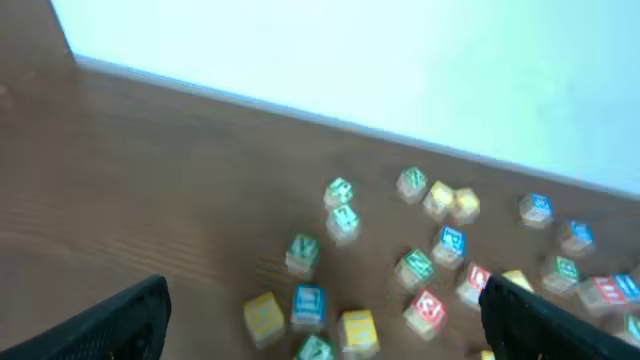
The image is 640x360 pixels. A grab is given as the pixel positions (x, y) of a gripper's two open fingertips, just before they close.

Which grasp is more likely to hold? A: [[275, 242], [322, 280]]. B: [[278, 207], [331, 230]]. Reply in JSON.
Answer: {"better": "A", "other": "misses"}

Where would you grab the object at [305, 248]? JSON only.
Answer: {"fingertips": [[278, 250], [322, 262]]}

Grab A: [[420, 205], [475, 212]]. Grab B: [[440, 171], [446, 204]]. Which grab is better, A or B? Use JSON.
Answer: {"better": "A", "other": "finger_hits_object"}

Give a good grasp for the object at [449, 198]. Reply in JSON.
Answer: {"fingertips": [[426, 189], [473, 220]]}

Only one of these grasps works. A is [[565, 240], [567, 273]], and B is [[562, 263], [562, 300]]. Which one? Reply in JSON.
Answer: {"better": "B", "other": "finger_hits_object"}

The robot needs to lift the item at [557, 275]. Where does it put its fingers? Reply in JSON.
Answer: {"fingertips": [[549, 251], [555, 299]]}

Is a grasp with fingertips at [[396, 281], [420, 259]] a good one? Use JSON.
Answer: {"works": true}

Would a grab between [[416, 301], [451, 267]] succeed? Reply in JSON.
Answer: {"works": false, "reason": "slips"}

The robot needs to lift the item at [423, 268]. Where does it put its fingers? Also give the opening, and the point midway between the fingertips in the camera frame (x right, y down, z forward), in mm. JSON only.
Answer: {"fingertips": [[392, 289], [428, 256]], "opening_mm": 75, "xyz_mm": [110, 114, 401]}

